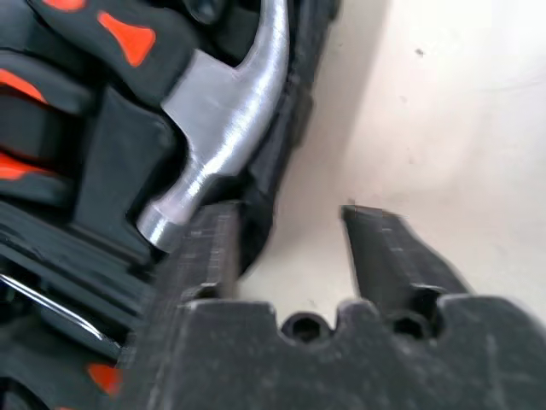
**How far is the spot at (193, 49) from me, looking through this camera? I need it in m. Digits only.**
0.102

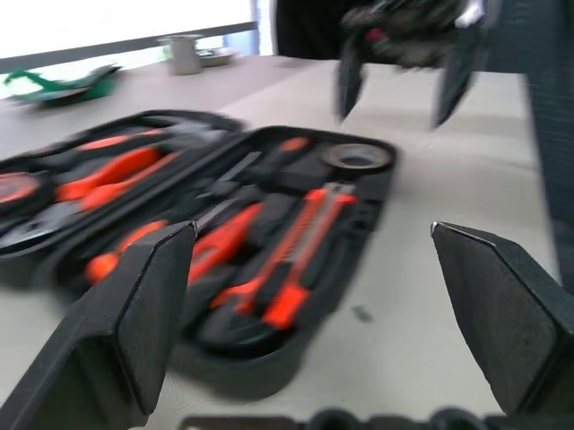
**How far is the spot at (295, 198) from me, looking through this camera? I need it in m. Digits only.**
0.241

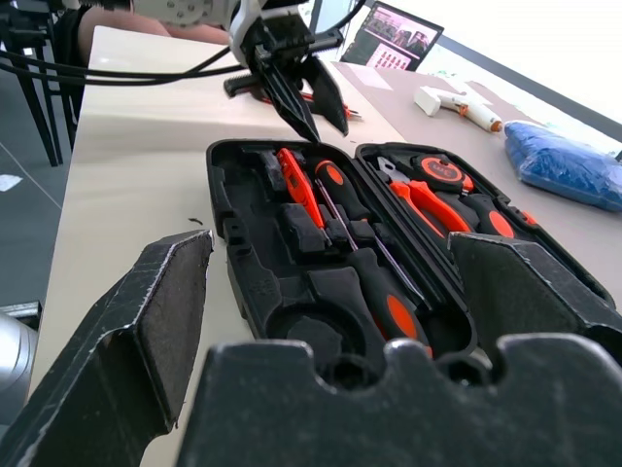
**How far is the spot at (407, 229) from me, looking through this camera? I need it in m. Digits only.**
0.308

